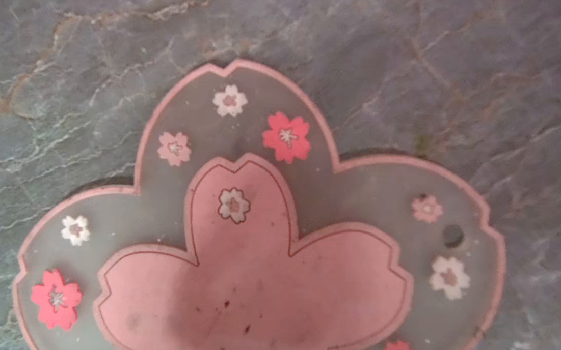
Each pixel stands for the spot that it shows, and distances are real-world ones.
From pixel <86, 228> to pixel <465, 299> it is 12.3 cm.
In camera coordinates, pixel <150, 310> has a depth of 10.7 cm.
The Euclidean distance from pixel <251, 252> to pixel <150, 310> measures 3.8 cm.
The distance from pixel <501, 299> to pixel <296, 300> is 6.3 cm.
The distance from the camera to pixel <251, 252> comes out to 10.8 cm.
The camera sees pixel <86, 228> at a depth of 10.8 cm.
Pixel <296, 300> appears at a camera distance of 10.8 cm.
